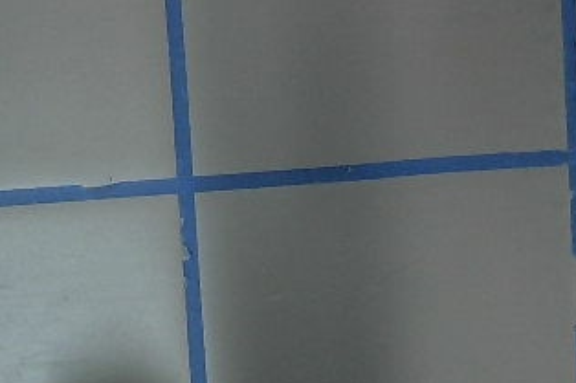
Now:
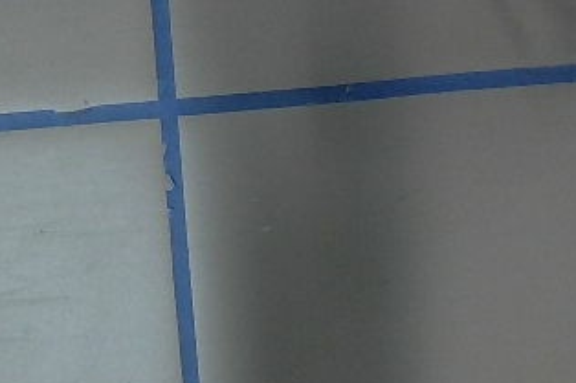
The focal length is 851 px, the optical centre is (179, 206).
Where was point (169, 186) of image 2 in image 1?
[185, 256]
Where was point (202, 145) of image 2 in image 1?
[216, 219]
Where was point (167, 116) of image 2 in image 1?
[185, 192]
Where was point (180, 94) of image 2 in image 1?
[197, 172]
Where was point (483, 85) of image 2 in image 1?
[471, 167]
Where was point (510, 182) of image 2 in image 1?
[499, 256]
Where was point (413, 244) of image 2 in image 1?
[411, 313]
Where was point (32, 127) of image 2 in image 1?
[60, 200]
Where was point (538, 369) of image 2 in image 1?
out of view
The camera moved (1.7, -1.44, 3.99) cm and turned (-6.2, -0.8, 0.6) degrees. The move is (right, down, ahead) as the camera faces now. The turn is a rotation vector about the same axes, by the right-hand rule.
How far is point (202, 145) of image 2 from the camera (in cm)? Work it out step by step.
In image 1: (216, 219)
Lens distortion: small
With the camera's turn undone = (216, 219) rotated by (6.2, 0.8, -0.6) degrees = (228, 126)
Shift in x = 228 − 202 = 26 px
Pixels from centre = 228 − 179 = 49 px
Depth = (focal length × move right − pixels from centre × move ahead) / shift = (851 × 1.7 − 49 × 3.99) / 26 = (1446.7 − 195.51) / 26 = 1251.19 / 26 = 48.1 cm
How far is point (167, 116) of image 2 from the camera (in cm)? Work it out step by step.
In image 1: (185, 192)
Lens distortion: small
With the camera's turn undone = (185, 192) rotated by (6.2, 0.8, -0.6) degrees = (196, 99)
Shift in x = 196 − 167 = 29 px
Pixels from centre = 196 − 179 = 17 px
Depth = (focal length × move right − pixels from centre × move ahead) / shift = (851 × 1.7 − 17 × 3.99) / 29 = (1446.7 − 67.83) / 29 = 1378.87 / 29 = 47.5 cm
